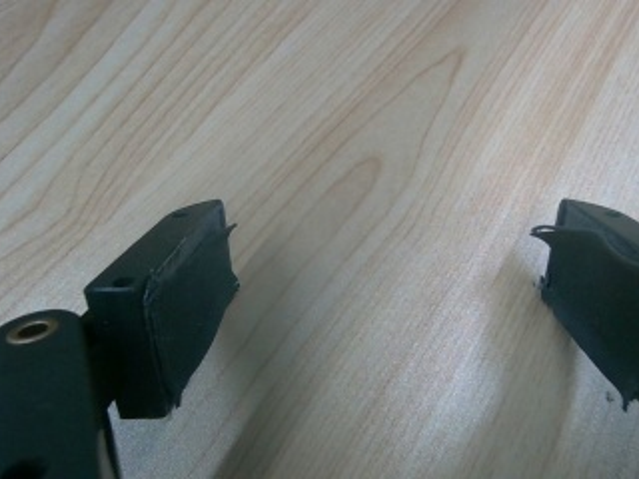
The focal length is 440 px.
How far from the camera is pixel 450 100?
127 millimetres

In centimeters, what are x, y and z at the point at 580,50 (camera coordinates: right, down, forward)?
(8.5, -6.1, 13.2)

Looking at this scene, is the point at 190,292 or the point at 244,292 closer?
the point at 190,292

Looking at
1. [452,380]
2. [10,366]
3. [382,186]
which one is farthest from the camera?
[382,186]

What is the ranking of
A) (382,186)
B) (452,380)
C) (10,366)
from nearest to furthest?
(10,366)
(452,380)
(382,186)

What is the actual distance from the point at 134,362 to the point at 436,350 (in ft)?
0.207

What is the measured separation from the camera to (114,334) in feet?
0.220

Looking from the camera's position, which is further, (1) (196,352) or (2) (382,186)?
(2) (382,186)

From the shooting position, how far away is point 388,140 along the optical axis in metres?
0.123

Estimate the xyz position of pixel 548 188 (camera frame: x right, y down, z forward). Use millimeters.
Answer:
(63, -14, 113)

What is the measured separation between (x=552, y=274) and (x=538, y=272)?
12mm

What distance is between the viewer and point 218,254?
8.9cm

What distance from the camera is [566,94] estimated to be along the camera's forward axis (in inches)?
4.95

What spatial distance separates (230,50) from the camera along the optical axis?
0.141 m

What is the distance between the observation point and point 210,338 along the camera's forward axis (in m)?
0.088

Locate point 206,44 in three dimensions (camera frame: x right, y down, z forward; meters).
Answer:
(-0.036, -0.063, 0.143)

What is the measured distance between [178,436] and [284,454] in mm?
23

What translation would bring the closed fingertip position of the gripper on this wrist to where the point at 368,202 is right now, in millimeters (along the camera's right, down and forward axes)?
(-7, -12, 5)

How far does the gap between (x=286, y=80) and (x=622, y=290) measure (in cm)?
10.7

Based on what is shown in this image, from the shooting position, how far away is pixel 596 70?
12.9cm

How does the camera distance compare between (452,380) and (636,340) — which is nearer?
(636,340)

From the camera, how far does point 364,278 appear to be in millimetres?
107

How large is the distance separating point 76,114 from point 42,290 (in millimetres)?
54

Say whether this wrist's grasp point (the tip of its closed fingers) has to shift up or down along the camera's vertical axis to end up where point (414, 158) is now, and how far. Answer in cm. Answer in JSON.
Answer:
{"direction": "up", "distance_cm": 2.5}

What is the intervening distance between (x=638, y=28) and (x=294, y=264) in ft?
0.456

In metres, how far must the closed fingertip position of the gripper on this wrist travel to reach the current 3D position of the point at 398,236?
0.003

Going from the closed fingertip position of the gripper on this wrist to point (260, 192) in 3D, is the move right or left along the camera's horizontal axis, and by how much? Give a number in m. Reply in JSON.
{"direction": "left", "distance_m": 0.036}
